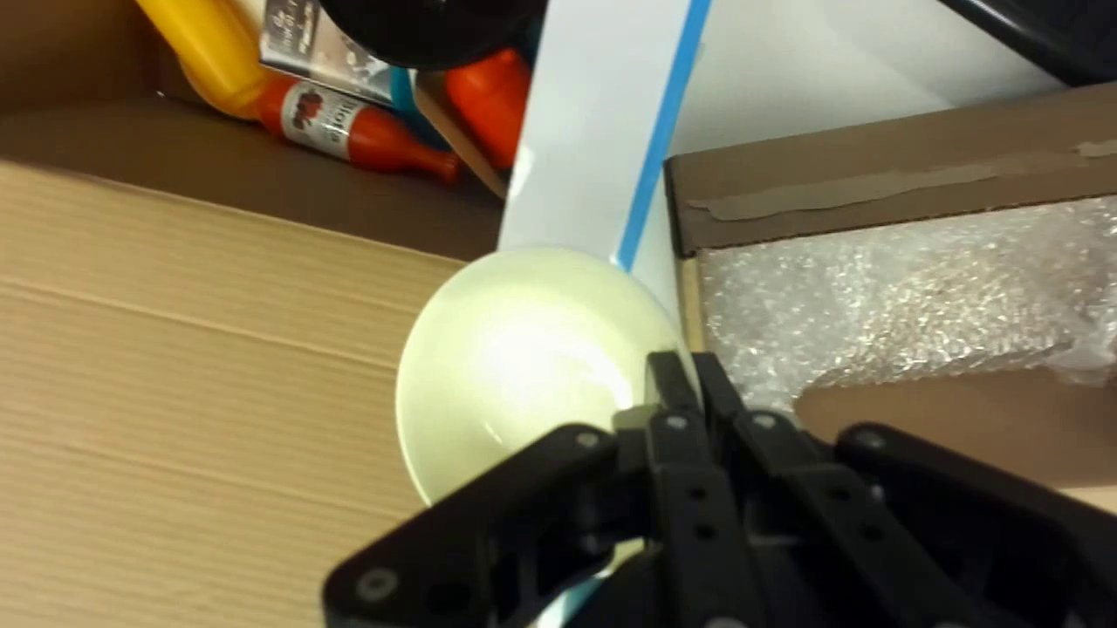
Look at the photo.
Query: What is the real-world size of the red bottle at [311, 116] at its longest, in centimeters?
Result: approximately 10.7 cm
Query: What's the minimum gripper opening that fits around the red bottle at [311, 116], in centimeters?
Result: approximately 3.0 cm
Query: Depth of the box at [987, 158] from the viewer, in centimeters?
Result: approximately 27.1 cm
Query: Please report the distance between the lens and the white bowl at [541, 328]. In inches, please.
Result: approximately 7.2 in
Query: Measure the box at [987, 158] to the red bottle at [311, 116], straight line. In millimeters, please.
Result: approximately 310 mm
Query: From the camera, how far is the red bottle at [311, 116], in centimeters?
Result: approximately 31.8 cm
